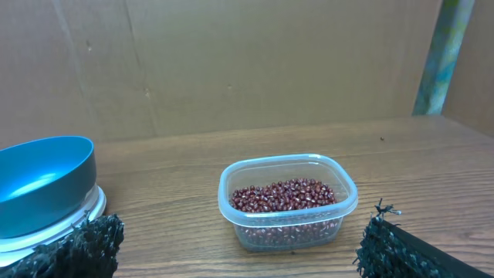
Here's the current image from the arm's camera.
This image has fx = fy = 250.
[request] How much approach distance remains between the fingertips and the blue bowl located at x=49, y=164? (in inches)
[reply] 10 in
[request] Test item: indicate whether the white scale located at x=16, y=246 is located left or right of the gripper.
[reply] Left
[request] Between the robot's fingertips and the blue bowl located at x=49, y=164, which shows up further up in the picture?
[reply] The blue bowl located at x=49, y=164
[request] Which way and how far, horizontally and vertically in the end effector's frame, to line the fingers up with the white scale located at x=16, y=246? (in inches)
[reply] Left: 10 in, down: 6 in
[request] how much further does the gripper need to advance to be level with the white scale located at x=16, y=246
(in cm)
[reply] 14 cm
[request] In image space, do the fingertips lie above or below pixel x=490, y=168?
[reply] Below
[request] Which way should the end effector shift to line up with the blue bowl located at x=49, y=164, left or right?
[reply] Left
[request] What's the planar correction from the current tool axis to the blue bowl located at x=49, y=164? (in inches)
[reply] Left: 12 in, down: 5 in
